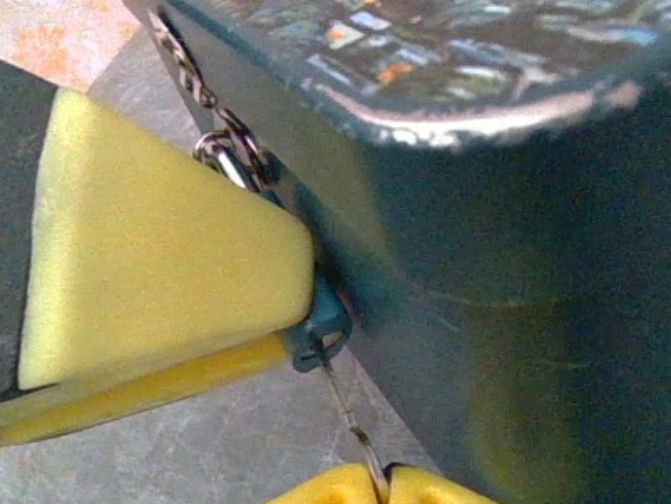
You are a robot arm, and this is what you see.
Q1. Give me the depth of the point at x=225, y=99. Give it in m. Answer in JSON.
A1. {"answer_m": 0.088}

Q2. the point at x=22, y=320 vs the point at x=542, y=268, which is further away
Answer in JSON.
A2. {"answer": "point at x=22, y=320"}

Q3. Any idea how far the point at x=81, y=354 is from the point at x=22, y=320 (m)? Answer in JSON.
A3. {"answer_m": 0.007}

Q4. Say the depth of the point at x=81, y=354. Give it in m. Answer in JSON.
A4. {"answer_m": 0.077}

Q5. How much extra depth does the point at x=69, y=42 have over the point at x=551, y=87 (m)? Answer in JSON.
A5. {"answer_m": 0.597}

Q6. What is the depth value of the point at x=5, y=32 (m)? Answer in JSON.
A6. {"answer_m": 0.608}

